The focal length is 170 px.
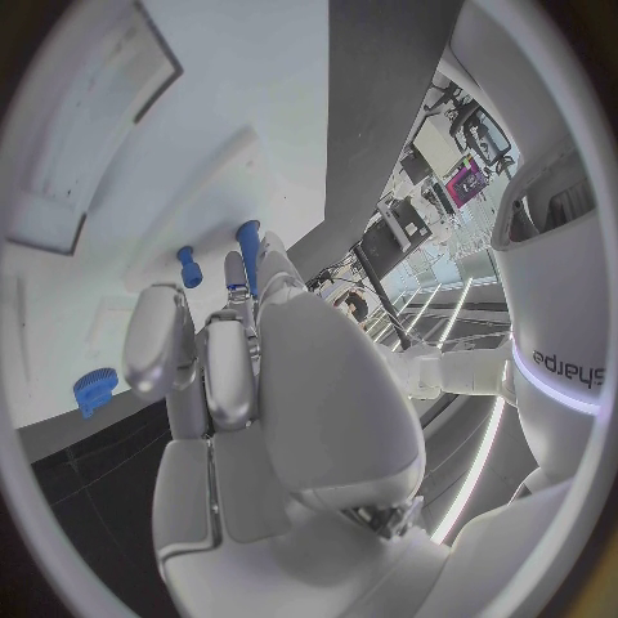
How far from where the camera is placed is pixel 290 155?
0.316 ft

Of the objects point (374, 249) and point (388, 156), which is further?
point (374, 249)

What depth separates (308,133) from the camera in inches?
3.49

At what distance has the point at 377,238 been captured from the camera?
114.6cm

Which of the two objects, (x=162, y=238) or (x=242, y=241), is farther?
(x=242, y=241)

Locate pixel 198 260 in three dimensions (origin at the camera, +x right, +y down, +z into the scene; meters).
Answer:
(-0.078, -0.029, 0.115)

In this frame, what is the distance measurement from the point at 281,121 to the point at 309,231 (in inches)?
5.90

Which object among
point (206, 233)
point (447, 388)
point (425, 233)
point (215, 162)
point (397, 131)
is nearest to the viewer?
point (215, 162)

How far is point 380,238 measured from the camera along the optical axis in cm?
114.0

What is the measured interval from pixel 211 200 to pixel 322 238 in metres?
0.23

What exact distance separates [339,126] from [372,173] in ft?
0.39

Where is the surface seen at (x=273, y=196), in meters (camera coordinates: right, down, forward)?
(-0.022, -0.067, 0.119)

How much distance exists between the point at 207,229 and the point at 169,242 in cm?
2.6

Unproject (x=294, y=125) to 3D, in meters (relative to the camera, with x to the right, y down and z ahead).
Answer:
(-0.005, -0.084, 0.078)

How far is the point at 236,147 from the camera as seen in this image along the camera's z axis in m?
0.07

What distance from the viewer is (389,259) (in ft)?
3.69

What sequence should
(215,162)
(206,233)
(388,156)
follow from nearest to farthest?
(215,162), (206,233), (388,156)

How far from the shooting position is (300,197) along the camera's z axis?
14.5 cm

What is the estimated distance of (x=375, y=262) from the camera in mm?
1146

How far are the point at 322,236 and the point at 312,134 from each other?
0.615 ft

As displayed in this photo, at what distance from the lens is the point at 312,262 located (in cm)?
37.1

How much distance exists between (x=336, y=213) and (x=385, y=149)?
0.325 feet

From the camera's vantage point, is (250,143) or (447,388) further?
(447,388)
